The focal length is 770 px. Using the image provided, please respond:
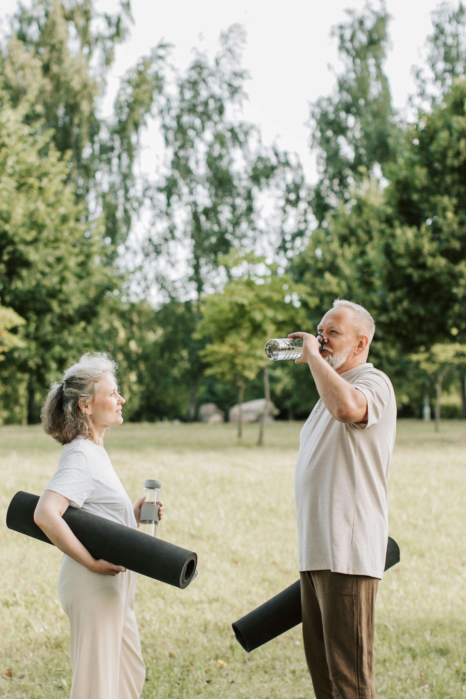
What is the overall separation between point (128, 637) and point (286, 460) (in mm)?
13372

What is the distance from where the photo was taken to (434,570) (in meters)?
8.81

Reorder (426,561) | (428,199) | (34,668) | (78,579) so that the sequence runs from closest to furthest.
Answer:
(78,579)
(34,668)
(426,561)
(428,199)

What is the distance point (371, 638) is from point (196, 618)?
13.1ft

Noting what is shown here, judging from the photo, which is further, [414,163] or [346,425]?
[414,163]

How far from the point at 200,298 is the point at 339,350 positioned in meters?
18.3

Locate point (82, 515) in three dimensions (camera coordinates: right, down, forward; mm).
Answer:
(-642, 708, 3235)

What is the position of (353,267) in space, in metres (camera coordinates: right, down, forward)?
(4.66, -3.14, 30.11)

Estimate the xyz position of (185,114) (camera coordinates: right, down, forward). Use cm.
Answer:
(-212, -1034, 3433)

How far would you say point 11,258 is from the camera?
908 inches

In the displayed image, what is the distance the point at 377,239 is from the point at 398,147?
30.2ft

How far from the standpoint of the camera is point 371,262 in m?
24.7

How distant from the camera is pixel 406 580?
843cm

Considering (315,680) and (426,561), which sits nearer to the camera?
(315,680)

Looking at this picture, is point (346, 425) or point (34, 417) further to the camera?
point (34, 417)

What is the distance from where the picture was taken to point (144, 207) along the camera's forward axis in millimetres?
33289

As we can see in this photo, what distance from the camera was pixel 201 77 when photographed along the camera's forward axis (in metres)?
34.5

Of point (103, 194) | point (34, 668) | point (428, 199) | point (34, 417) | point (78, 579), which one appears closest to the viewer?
point (78, 579)

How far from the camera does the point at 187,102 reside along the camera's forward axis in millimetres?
34360

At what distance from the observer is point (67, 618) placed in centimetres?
684

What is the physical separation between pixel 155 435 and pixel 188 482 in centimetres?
1222

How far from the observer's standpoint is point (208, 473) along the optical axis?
13998mm

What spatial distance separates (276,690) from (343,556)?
257 cm
